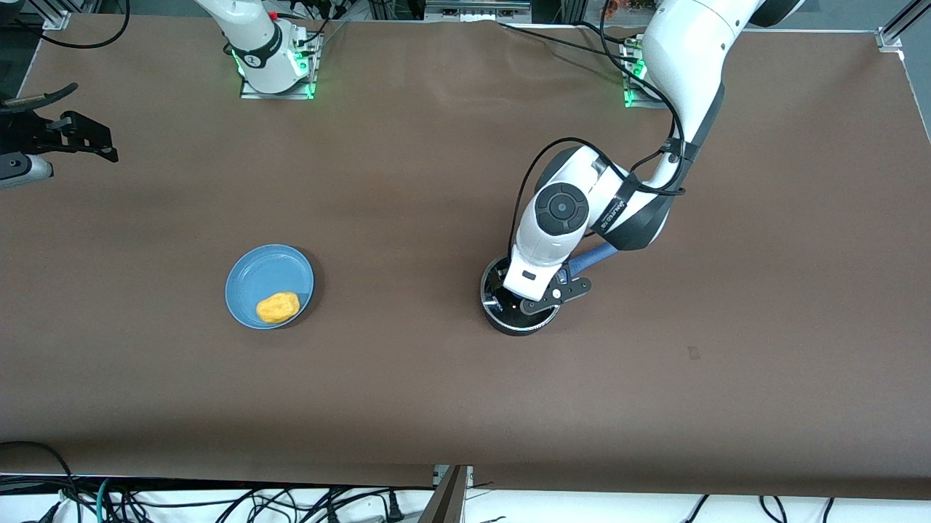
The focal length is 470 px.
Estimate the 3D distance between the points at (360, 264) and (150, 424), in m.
0.547
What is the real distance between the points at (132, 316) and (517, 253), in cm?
90.7
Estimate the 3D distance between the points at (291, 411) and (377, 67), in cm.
89.8
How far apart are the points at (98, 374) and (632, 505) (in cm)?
115.9
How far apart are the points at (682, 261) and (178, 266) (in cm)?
117.7
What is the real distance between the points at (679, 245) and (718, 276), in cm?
10.9
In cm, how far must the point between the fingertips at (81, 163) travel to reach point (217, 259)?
45.0
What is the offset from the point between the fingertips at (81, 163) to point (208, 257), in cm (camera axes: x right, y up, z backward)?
-4.8, -13.3, -42.7
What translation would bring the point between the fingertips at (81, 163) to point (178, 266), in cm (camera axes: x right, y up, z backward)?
-11.4, -15.4, -42.0
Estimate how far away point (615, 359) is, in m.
1.037
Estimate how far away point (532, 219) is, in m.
0.616
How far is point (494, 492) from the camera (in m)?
0.949
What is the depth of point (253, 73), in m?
1.201
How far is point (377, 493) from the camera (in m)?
0.951
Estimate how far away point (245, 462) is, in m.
0.968
